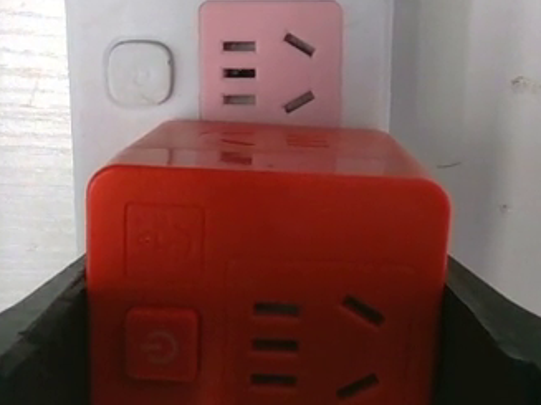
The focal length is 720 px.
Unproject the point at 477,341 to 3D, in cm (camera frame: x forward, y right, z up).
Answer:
(10.1, 2.9, -1.9)

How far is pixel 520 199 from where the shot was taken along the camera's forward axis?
0.203 meters

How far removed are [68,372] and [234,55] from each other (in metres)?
0.084

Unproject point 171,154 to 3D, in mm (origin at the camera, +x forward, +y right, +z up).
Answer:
(123, -17, 8)

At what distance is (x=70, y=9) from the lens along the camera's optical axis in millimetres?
165

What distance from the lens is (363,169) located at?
11.7 cm

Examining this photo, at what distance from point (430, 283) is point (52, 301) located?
0.060 m

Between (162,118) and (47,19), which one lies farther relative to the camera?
(47,19)

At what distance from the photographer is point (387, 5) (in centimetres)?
16.5

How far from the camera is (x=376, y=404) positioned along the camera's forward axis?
119 millimetres

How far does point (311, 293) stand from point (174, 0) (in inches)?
3.27

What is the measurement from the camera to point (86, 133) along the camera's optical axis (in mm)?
173

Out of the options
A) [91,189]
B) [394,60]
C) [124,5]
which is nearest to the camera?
[91,189]

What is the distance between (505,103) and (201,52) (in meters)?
0.088

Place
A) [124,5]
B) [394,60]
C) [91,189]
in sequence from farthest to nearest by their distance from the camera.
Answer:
[394,60] > [124,5] > [91,189]

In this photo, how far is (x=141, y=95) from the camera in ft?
0.554

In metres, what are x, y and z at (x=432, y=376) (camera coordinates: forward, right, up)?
(0.119, 0.027, -0.029)

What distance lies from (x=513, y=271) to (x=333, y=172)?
11.5cm

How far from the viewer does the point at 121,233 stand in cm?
11.4

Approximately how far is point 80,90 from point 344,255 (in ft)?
0.288

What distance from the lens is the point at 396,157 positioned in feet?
0.430

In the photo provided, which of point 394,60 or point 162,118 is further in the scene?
point 394,60

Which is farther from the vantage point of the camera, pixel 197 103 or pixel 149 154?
pixel 197 103
